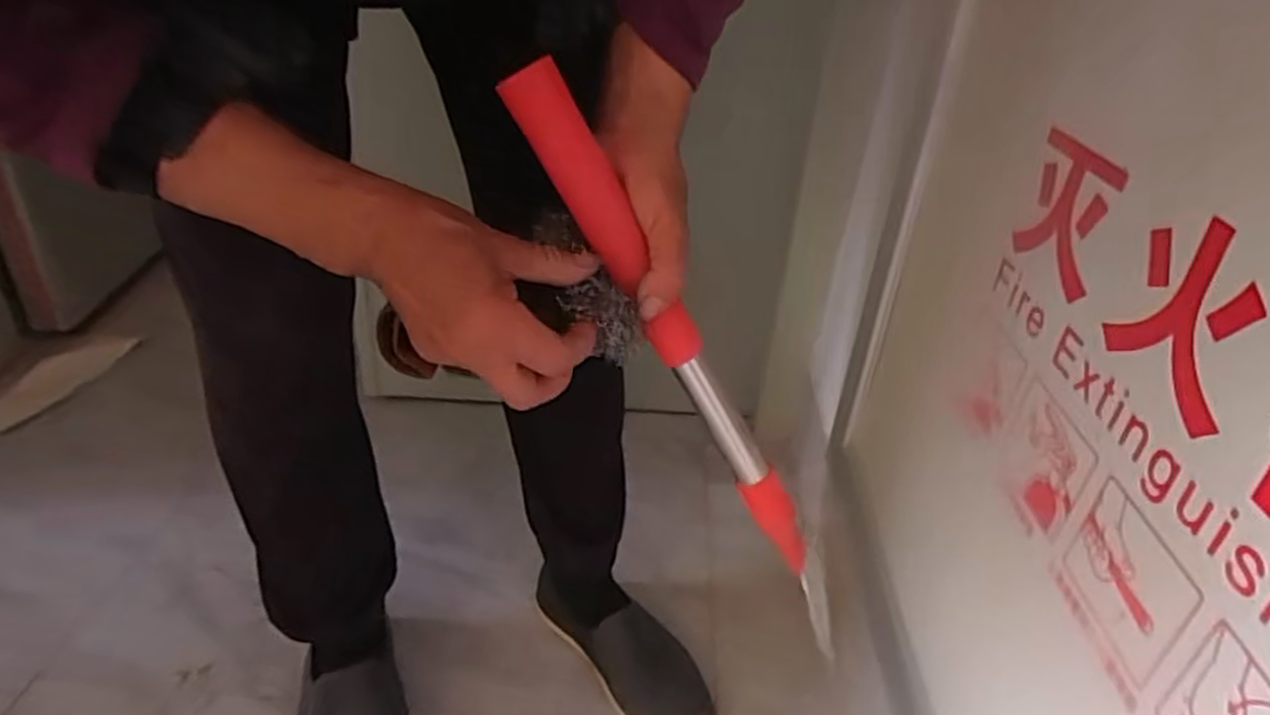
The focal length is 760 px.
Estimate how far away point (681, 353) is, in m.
0.42
